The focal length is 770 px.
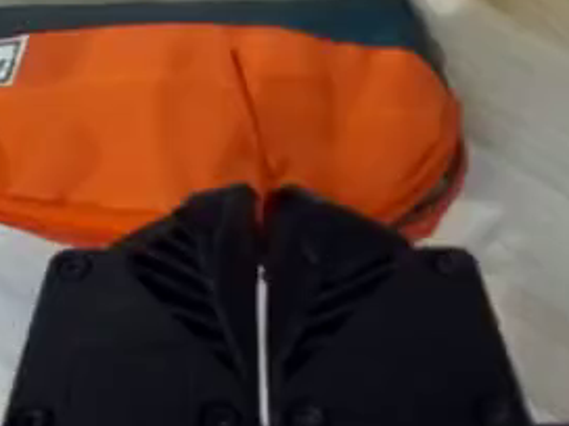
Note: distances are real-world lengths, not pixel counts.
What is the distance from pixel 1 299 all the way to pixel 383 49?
263 mm

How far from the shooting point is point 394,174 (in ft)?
0.710

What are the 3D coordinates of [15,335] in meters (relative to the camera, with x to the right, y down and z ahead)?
(-0.142, 0.064, 0.405)

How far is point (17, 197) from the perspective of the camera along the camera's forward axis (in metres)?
0.222

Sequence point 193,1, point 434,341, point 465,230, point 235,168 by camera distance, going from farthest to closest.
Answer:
1. point 465,230
2. point 193,1
3. point 235,168
4. point 434,341

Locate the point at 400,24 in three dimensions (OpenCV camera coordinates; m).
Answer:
(0.039, -0.064, 0.255)

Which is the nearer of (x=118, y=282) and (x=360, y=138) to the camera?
(x=118, y=282)

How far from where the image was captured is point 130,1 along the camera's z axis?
0.967 feet

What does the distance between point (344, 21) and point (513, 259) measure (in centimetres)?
12.5

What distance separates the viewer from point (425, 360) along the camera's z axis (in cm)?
13.9

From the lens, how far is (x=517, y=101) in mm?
280

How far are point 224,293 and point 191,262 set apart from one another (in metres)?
0.011

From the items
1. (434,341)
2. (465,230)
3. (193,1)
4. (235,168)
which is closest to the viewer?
(434,341)

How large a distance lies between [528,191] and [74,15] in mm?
187

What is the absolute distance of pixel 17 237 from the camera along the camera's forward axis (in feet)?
1.218

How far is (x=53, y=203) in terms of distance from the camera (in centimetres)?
21.9

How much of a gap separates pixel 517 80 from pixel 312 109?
98mm

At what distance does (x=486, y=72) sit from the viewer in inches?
10.91

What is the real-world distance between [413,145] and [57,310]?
0.111 metres

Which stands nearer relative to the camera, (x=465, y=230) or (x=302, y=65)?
(x=302, y=65)

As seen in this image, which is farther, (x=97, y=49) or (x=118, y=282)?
(x=97, y=49)

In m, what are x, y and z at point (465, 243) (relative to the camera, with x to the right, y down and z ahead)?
(0.073, 0.012, 0.314)

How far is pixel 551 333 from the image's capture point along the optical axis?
32.6cm
